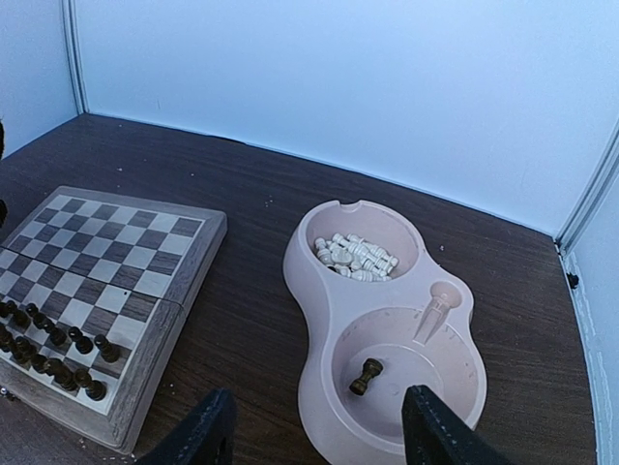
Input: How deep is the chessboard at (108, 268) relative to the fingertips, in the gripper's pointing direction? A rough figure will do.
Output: In the pointing direction, the distance still to close between the jaws and the chessboard at (108, 268) is 19 cm.
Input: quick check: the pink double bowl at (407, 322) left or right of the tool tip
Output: Compared with the jaws, the pink double bowl at (407, 322) is off to the right.
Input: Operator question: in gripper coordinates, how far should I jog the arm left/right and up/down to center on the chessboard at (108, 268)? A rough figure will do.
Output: The sideways and vertical offset from the gripper's axis to the chessboard at (108, 268) is 22 cm left and 7 cm down.
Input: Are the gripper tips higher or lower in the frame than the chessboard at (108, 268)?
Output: The gripper tips are lower in the frame.
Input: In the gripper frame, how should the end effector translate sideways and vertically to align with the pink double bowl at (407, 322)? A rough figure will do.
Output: The in-plane displacement from the gripper axis to the pink double bowl at (407, 322) amounts to 8 cm right and 10 cm down.
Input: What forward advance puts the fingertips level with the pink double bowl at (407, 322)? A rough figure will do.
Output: Moving straight along its axis, the tool tip reaches the level of the pink double bowl at (407, 322) after 16 cm.
